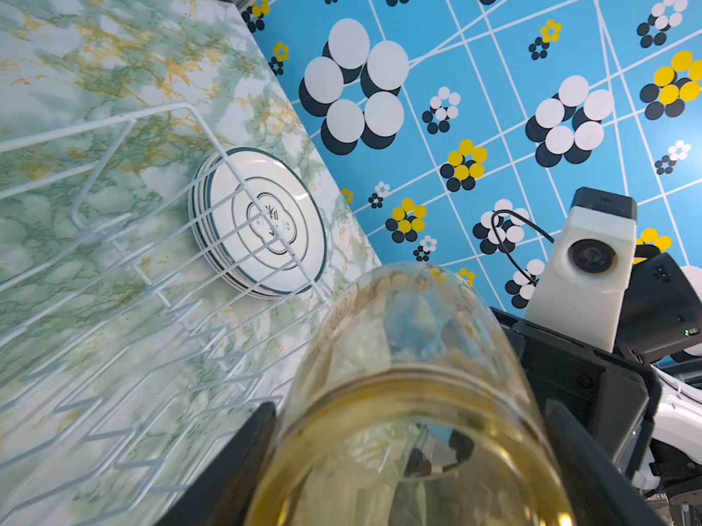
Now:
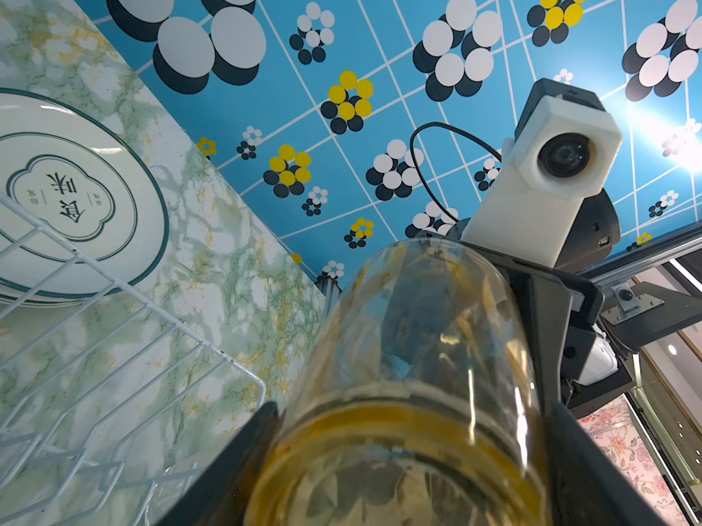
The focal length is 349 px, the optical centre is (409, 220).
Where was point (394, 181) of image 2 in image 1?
[498, 237]
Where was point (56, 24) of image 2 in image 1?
[273, 106]
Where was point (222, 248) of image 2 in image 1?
[352, 277]
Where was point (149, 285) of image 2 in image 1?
[307, 296]
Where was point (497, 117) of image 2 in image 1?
[605, 182]
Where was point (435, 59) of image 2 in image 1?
[546, 130]
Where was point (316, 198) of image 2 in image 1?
[426, 246]
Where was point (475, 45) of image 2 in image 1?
[586, 118]
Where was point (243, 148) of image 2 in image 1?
[373, 199]
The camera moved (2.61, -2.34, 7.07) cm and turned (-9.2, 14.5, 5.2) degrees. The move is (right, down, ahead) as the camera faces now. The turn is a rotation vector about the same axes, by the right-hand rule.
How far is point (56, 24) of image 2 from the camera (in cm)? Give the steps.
Same point in image 1: (273, 106)
Lens distortion: small, but non-square pixels can throw off triangulation
Depth by eye ≈ 39.5 cm
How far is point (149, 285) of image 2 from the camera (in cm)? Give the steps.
Same point in image 1: (307, 296)
Lens distortion: small
Corrected for the turn = (307, 296) rotated by (9.2, -14.5, -5.2) degrees = (211, 258)
Disparity in x = 211 − 149 = 62 px
Pixels from centre = 211 − 409 = -198 px
Depth = (focal length × move right − pixels from centre × move ahead) / disparity = (349 × 2.61 − (-198) × 7.07) / 62 = (910.89 − (-1399.86)) / 62 = 2310.75 / 62 = 37.3 cm
